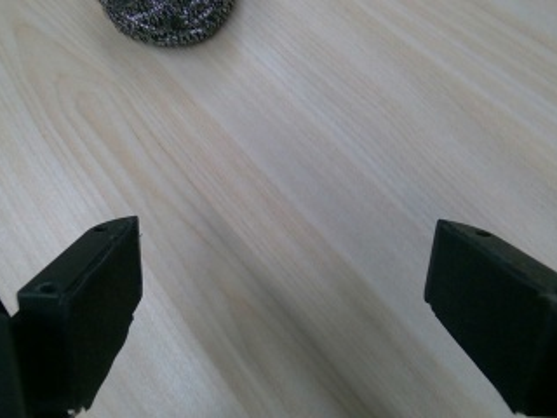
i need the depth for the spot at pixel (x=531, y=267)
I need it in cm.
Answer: 7.4
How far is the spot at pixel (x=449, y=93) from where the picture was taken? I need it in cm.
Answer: 15.1
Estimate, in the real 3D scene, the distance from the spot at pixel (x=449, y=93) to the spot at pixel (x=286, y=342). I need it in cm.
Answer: 11.2
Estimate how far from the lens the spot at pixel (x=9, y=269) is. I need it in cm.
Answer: 13.6
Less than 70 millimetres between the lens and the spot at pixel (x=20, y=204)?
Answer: no
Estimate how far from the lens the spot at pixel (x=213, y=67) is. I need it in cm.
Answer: 15.6
